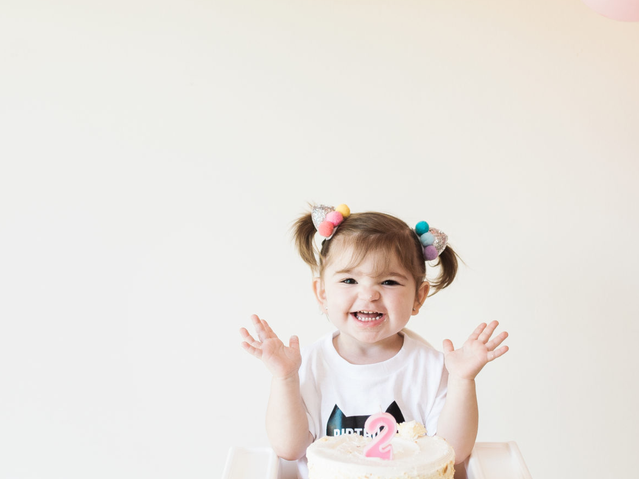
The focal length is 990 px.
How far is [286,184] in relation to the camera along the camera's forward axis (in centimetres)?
200

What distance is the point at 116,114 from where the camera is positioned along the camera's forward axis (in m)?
1.98

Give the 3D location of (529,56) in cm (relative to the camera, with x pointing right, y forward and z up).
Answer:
(43, 198, 37)

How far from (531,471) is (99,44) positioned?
1243 mm

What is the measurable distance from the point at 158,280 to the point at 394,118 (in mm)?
574

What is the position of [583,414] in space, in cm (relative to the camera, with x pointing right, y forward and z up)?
(55, 204, -36)

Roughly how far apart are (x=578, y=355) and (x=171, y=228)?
0.87 m

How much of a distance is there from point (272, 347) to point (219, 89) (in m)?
0.64

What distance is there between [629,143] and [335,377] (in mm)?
790

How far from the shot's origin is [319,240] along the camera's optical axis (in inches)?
77.2

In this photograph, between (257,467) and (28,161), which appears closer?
(257,467)

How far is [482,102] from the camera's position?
1984mm

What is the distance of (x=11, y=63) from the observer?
6.46 ft

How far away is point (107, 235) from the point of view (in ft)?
6.57

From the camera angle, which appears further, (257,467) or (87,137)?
(87,137)

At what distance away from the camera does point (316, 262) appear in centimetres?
183

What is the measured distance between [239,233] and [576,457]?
835mm

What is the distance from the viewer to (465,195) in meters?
2.00

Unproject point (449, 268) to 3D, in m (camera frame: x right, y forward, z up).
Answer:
(0.24, 1.81, -0.05)

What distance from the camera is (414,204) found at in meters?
2.00
